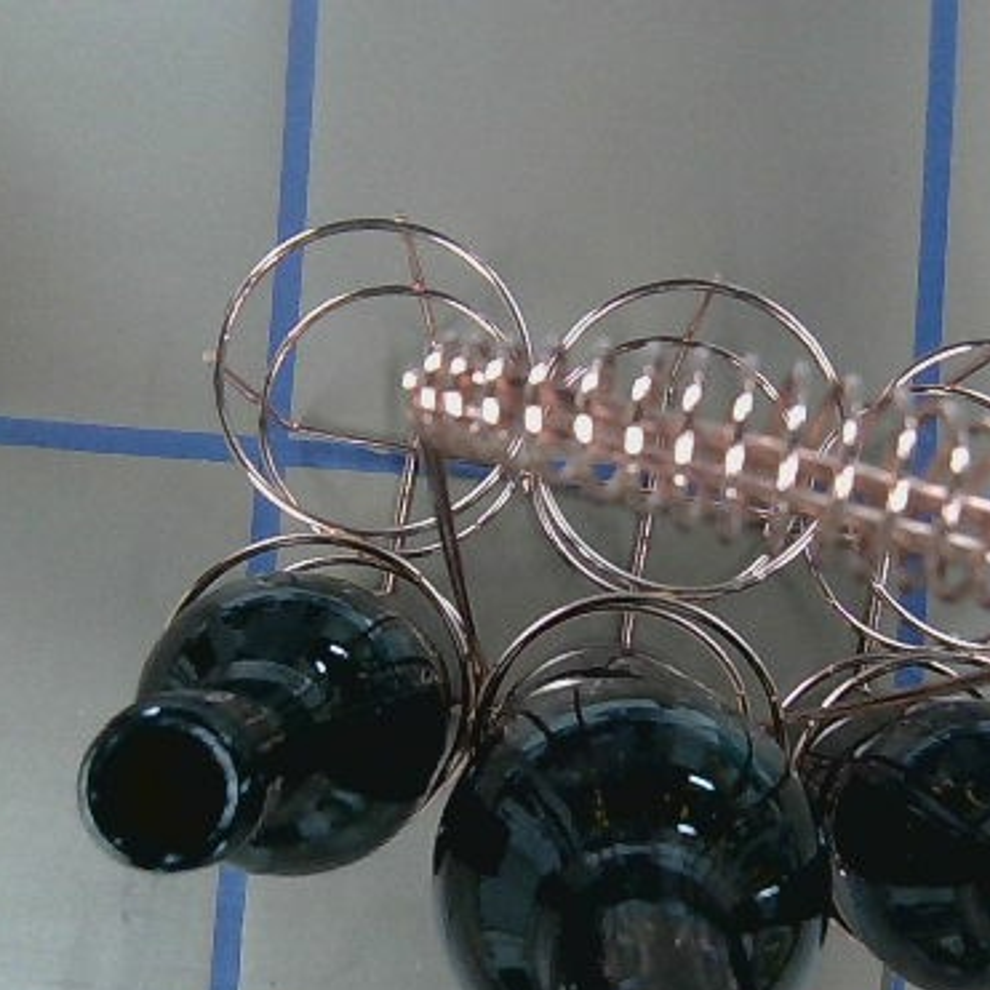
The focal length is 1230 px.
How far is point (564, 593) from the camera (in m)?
0.447
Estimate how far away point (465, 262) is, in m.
0.449
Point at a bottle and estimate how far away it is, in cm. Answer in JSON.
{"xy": [278, 745], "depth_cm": 21.1}
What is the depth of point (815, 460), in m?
0.123
